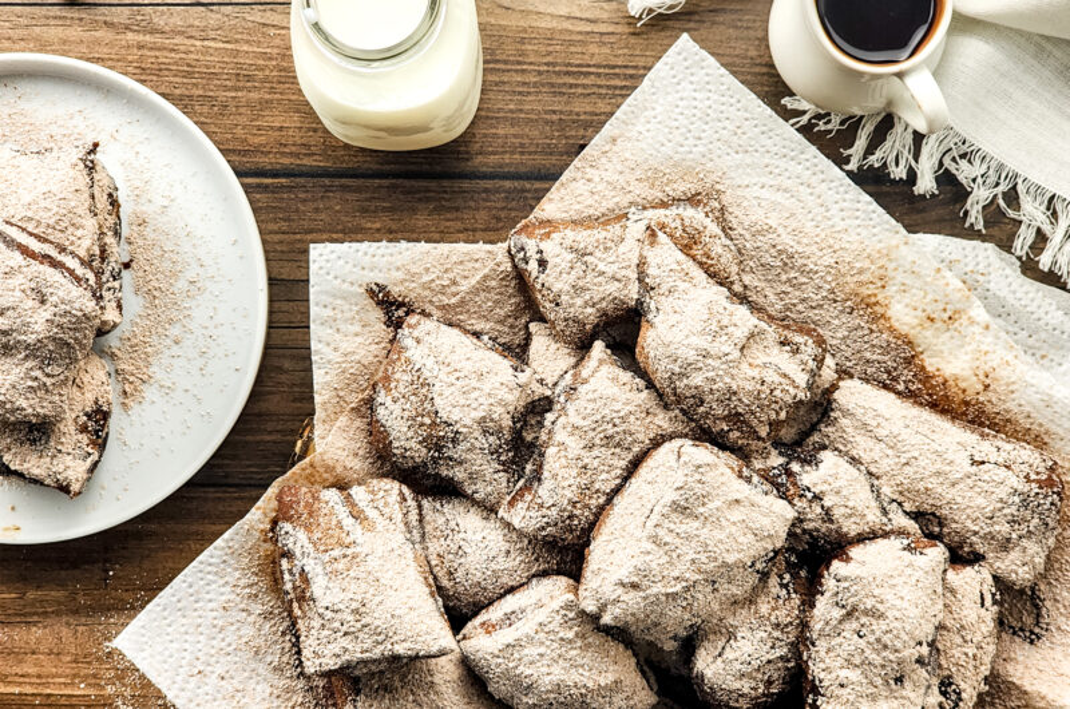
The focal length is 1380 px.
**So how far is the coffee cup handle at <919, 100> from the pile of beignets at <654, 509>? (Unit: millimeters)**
182 mm

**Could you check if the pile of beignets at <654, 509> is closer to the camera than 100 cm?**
yes

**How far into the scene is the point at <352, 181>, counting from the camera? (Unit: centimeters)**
57.9 cm

